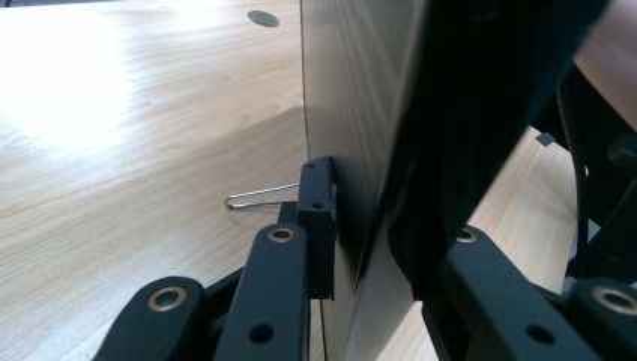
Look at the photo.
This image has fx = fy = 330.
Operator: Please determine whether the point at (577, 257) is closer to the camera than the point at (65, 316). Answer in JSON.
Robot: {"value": false}
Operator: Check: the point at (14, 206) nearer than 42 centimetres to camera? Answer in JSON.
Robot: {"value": true}
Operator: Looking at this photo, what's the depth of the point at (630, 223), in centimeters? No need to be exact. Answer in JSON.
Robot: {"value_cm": 38}
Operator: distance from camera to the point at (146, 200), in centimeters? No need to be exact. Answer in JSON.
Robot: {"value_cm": 25}
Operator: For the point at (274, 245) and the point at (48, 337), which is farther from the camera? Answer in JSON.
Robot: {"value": "point at (48, 337)"}
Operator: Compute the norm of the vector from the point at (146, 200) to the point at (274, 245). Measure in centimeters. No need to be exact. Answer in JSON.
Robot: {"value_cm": 22}
